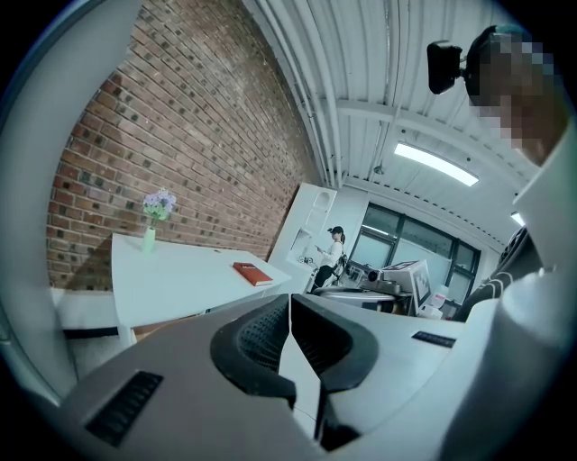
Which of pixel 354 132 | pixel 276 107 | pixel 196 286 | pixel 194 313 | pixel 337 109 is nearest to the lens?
pixel 194 313

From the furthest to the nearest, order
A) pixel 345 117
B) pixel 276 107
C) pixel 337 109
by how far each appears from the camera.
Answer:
pixel 345 117 > pixel 337 109 > pixel 276 107

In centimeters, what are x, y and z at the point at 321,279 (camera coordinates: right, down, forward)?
(53.1, 85.8, 216.6)

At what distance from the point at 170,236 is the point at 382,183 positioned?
3.91 metres

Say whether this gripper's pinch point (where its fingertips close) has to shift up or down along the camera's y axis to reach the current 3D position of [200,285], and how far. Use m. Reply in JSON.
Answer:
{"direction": "down", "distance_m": 0.223}

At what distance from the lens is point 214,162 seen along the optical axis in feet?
2.94

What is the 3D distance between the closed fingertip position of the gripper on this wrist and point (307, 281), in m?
2.18

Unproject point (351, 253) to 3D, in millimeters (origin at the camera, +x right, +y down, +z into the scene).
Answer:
(1517, 618, 3162)

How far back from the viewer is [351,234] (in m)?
3.07

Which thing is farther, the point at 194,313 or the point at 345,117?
the point at 345,117

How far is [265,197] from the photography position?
1.63 metres

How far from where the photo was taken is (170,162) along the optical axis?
62.8 centimetres

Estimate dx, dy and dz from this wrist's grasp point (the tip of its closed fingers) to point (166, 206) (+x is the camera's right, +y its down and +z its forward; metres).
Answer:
(-0.638, -0.166, 0.441)

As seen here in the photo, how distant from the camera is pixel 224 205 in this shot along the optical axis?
113.3 centimetres

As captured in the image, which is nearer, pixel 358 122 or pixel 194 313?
pixel 194 313

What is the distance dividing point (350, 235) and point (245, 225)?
250.6cm

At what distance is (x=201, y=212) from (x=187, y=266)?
471 mm

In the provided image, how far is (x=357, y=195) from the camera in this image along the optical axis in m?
3.19

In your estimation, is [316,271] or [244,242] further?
[316,271]

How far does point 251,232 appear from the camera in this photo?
161.4 cm

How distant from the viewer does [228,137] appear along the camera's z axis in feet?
2.96

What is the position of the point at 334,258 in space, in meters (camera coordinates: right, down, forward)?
(0.729, 0.501, 2.149)

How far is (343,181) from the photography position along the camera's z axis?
10.558 ft

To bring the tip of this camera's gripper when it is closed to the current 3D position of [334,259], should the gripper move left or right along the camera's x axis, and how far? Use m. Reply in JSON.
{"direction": "right", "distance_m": 0.721}

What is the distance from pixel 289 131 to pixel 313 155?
96.8 centimetres

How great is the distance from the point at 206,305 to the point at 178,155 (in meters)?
0.88

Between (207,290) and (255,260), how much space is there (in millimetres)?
857
